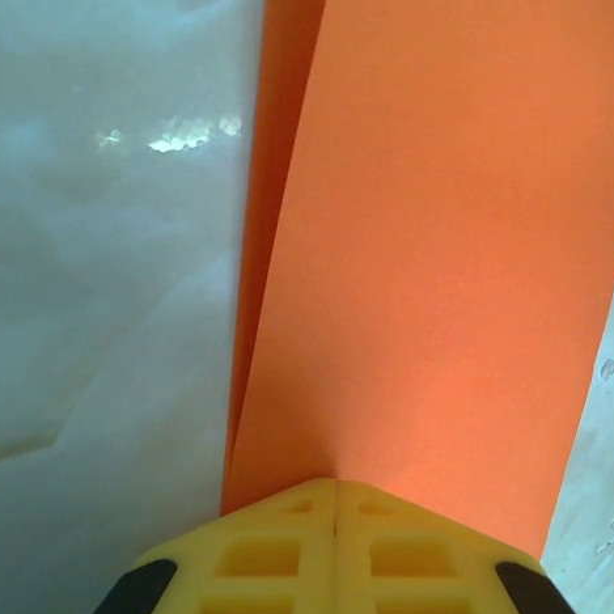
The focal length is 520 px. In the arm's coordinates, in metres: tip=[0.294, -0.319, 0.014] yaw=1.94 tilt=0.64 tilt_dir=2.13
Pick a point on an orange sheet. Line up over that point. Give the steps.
Orange sheet: at (478, 134)
Going straight down, the gripper lands at: (333, 504)
Gap right in the picture ≈ 0.029 m
Gap up in the picture ≈ 0.064 m
Picture right, in the arm's axes = (cos(yaw), sin(yaw)) = (cos(1.94), sin(1.94)) = (-0.361, 0.933)
Picture up, in the arm's axes = (-sin(yaw), cos(yaw)) = (-0.933, -0.361)
Move = gap right × picture right + gap up × picture up = 0.029 × (-0.361, 0.933) + 0.064 × (-0.933, -0.361) = (-0.070, 0.004) m
Goal = tip + move = (0.294, -0.319) + (-0.070, 0.004) = (0.224, -0.315) m
Distance to move = √((-0.070)² + 0.004²) = 0.070 m
Lined up already (within 0.02 m)? 0.070 ≥ 0.02, so no
